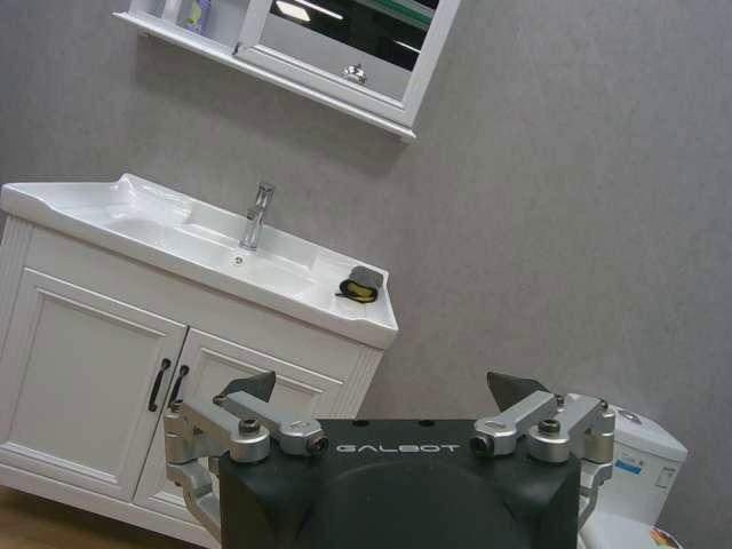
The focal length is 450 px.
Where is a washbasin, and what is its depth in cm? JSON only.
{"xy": [130, 216], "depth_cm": 111.9}
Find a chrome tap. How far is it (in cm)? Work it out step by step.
Location: (255, 214)
Opposite edges: (246, 248), (266, 183)
Apparent span = √((266 - 246)² + (248 - 183)²) = 68 px
Physical span ≈ 18.8 cm
Depth = focal length · physical span / apparent span = 450 · 18.8 / 68 = 124.4 cm
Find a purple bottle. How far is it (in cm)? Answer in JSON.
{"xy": [197, 20], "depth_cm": 110.2}
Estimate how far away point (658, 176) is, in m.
1.211
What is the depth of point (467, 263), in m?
1.294
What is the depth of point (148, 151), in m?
1.235
